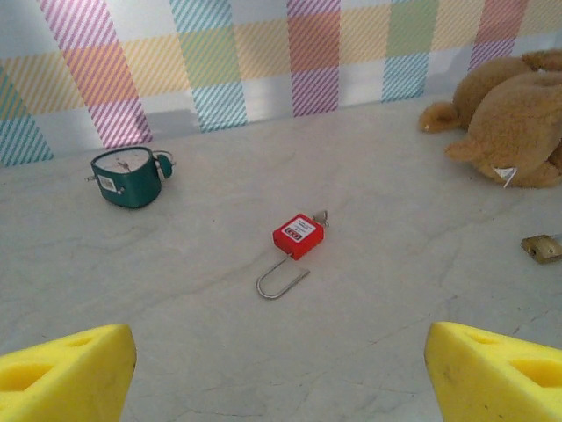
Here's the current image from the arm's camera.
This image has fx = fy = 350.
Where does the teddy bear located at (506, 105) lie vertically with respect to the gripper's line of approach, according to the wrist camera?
up 0.009 meters
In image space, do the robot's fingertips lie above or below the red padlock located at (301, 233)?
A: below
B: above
A
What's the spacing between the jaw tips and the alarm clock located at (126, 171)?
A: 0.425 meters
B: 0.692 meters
A
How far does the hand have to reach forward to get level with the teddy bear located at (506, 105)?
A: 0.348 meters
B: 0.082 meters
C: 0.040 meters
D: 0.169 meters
A
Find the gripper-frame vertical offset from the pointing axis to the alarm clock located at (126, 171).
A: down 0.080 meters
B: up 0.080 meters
A
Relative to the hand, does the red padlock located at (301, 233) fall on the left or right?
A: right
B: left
A
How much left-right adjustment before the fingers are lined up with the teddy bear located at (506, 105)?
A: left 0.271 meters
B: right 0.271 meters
B
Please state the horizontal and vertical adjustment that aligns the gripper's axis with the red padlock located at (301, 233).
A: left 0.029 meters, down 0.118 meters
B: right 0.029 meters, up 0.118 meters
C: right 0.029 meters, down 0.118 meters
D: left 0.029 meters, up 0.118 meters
C
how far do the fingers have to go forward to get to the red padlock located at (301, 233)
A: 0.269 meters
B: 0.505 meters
A
